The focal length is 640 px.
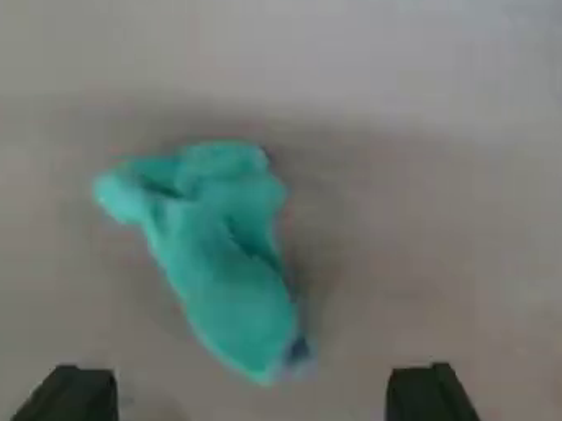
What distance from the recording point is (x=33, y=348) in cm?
40.1

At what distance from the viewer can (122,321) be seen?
39.3 cm

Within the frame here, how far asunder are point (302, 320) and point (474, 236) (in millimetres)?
113

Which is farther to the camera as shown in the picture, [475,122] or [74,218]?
[74,218]

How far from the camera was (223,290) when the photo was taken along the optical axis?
334 millimetres

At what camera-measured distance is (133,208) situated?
0.330 m

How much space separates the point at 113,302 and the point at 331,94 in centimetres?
18.1

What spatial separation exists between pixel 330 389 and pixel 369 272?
79 millimetres

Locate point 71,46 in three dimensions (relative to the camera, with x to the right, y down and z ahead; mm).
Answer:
(-117, -92, 352)

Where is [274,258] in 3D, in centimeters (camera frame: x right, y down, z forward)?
(-0.4, 2.7, 36.5)

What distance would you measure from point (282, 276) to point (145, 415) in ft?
0.431

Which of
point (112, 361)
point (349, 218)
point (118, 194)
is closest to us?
point (118, 194)

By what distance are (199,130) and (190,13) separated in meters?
0.064

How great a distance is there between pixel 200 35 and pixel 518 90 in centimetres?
17.7

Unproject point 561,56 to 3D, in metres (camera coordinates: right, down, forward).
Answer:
(0.152, -0.084, 0.335)

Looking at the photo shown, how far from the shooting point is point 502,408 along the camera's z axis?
1.283 feet

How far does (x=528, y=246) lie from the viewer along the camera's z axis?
36.4 centimetres

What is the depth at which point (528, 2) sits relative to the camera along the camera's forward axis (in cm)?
32.9

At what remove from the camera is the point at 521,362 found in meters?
0.382

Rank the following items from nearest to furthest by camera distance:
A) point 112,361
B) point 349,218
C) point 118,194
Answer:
point 118,194 → point 349,218 → point 112,361

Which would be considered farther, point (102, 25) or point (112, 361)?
point (112, 361)

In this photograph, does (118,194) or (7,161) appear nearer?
(118,194)

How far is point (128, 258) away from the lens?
38.2cm
